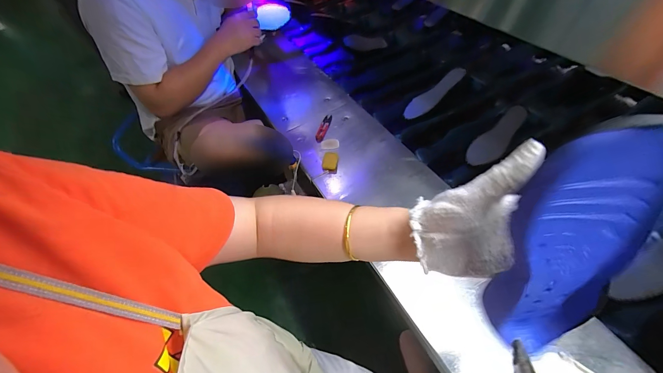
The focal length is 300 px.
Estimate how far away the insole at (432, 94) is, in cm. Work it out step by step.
Edge pixels: (404, 117), (466, 71)
Real span across the view ≈ 21.8 cm
Span in the image = √((466 - 404)² + (117 - 71)²) = 77 px
Depth = focal length × real span / span in the image = 300 × 21.8 / 77 = 84.9 cm
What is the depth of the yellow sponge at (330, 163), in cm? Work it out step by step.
Edge pixels: (330, 151), (330, 173)
Real span across the view ≈ 5.2 cm
Span in the image = 173 - 151 = 22 px
Depth = focal length × real span / span in the image = 300 × 5.2 / 22 = 70.9 cm
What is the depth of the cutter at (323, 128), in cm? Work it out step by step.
Edge pixels: (330, 114), (317, 142)
Real span across the view ≈ 8.4 cm
Span in the image = √((330 - 317)² + (142 - 114)²) = 31 px
Depth = focal length × real span / span in the image = 300 × 8.4 / 31 = 81.3 cm
